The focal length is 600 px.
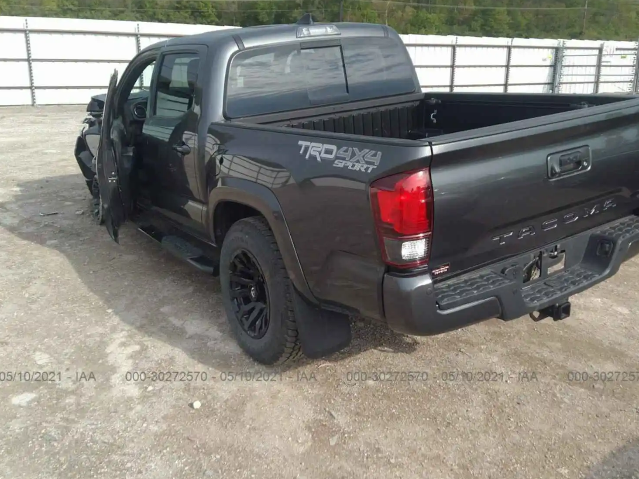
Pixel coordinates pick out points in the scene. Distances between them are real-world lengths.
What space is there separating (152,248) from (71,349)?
2.00 m

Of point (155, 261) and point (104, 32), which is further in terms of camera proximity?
point (104, 32)

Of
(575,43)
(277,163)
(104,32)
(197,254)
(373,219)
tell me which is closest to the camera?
(373,219)

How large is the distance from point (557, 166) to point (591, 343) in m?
1.43

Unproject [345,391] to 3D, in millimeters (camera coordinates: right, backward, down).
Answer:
(152, -3438, 861)

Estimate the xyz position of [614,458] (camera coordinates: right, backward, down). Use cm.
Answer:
(139, -282, 103)

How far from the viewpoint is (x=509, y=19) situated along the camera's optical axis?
201ft

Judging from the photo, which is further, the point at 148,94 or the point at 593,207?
the point at 148,94

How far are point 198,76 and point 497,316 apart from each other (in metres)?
2.46

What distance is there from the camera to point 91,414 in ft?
10.9

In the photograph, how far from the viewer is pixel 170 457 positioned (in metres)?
2.96

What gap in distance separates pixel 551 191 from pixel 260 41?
216 centimetres

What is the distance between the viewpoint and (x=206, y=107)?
387 centimetres

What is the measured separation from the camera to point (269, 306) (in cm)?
344

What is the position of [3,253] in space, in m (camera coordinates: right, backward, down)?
(-2.97, -5.73, 0.13)

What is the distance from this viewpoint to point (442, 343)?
3.86 metres

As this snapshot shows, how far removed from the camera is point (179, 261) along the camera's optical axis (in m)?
5.53

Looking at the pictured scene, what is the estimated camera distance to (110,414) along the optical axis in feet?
10.8

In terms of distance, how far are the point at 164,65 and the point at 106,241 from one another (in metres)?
2.22

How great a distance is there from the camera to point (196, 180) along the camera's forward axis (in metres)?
4.05

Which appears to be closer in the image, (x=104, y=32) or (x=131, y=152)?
(x=131, y=152)

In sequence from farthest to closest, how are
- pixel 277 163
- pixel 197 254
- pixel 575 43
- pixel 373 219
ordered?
pixel 575 43, pixel 197 254, pixel 277 163, pixel 373 219

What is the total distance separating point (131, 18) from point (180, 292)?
5083 cm
